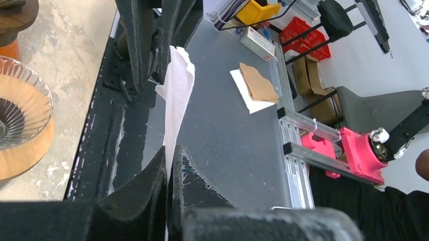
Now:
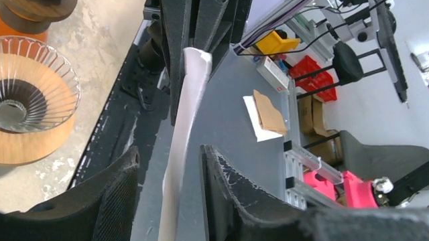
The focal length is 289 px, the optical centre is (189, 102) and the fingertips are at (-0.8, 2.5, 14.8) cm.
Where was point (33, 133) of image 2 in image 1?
[14, 147]
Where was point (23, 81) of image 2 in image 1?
out of view
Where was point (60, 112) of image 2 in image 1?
[37, 122]
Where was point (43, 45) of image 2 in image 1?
[5, 59]
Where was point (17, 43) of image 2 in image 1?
out of view
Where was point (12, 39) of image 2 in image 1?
out of view
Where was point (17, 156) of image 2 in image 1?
[2, 172]
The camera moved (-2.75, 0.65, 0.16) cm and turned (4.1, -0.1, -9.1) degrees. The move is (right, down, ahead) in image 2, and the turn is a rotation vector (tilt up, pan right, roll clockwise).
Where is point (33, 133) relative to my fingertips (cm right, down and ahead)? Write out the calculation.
Same point in image 1: (14, 147)
Lens distortion: small
With the camera's turn undone = (14, 147) rotated by (-4.1, 0.1, 9.1) degrees = (6, 140)
Disparity in x = 6 - 33 = -27 px
Pixels from centre = 6 - 189 = -183 px
Depth = (focal length * move right - pixels from centre * move ahead) / disparity = (289 * (-2.75) - (-183) * 0.16) / (-27) = (-794.75 - (-29.28)) / (-27) = -765.47 / (-27) = 28.4 cm
Right of the camera ≈ -15.5 cm
Down from the camera ≈ 3.1 cm
Offset = (right, down, depth) - fingertips = (-15.5, 3.1, 28.4) - (-0.8, 2.5, 14.8) = (-14.7, 0.6, 13.6) cm
Would closing now pinch that exact spot? no
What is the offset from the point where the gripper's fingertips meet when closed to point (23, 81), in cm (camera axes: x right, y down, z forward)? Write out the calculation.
Same point in image 1: out of view, so can't triangulate
Depth by eye ≈ 29.3 cm
Right of the camera ≈ -17.1 cm
Down from the camera ≈ -2.2 cm
Offset = (right, down, depth) - fingertips = (-17.1, -2.2, 29.3) - (-0.8, 2.5, 14.8) = (-16.3, -4.7, 14.5) cm
Would closing now pinch that exact spot? no
